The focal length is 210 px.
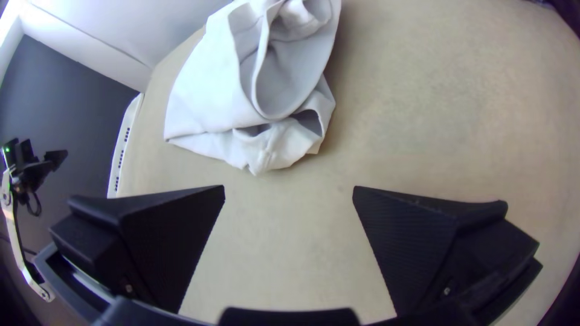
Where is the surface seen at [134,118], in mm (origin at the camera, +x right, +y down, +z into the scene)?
(-577, -73, 606)

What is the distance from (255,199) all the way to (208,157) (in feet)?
0.342

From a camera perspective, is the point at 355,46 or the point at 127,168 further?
the point at 127,168

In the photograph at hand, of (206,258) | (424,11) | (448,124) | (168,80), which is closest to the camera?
(448,124)

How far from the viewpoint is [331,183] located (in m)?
0.157

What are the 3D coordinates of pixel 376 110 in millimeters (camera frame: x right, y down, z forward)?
(67, -22, 153)

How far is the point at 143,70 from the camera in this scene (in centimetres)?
98.8

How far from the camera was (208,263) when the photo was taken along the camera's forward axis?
8.06 inches

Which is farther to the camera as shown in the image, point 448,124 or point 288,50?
point 288,50

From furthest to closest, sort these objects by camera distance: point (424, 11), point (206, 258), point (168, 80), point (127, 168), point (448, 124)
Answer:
1. point (127, 168)
2. point (168, 80)
3. point (206, 258)
4. point (424, 11)
5. point (448, 124)

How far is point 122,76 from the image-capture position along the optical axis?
1.086m

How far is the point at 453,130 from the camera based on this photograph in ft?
0.374

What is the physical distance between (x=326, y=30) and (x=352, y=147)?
10.3cm

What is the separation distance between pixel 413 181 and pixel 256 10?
0.601 ft

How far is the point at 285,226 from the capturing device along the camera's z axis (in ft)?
0.550

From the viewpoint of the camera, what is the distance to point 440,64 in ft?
0.422

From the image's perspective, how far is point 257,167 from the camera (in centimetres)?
16.5

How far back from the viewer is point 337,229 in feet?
0.469

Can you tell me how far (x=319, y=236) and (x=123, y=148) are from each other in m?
1.136

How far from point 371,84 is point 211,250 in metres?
0.246

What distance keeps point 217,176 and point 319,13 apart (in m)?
0.206

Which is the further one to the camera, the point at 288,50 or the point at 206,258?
the point at 206,258

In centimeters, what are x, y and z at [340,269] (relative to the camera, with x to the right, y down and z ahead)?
(3.7, 9.9, 13.0)
